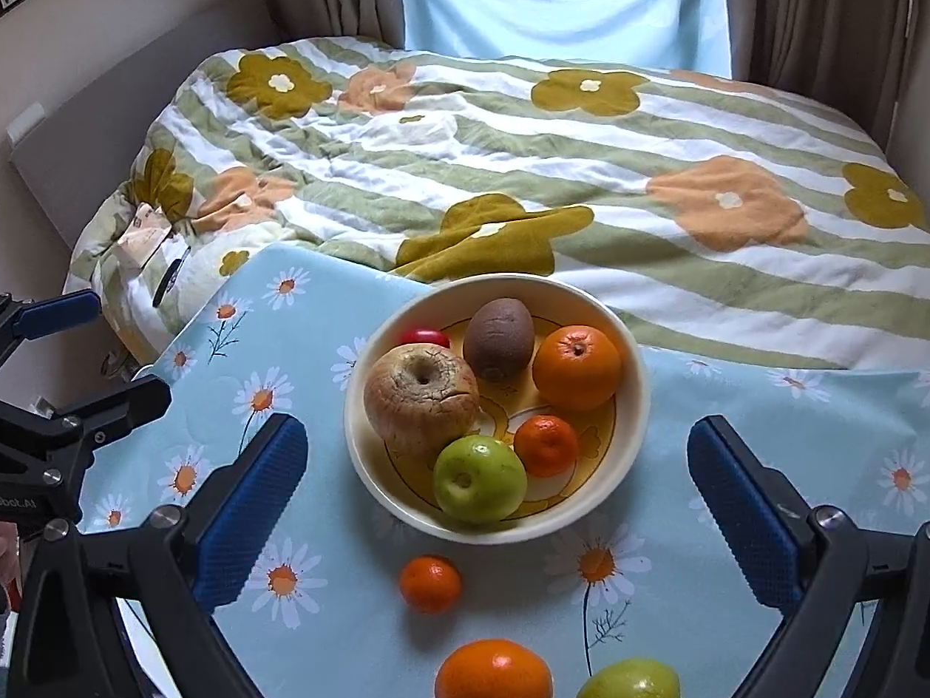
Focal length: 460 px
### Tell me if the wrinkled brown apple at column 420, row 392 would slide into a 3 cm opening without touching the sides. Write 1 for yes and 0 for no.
0

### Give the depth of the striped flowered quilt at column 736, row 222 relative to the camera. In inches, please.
25.3 in.

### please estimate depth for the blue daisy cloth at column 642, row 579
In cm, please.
21.9 cm.

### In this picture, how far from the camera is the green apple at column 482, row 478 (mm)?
226 mm.

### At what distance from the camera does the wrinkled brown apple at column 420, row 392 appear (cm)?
25.1 cm.

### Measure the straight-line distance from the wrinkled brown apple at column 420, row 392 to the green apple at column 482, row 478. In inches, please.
2.4 in.

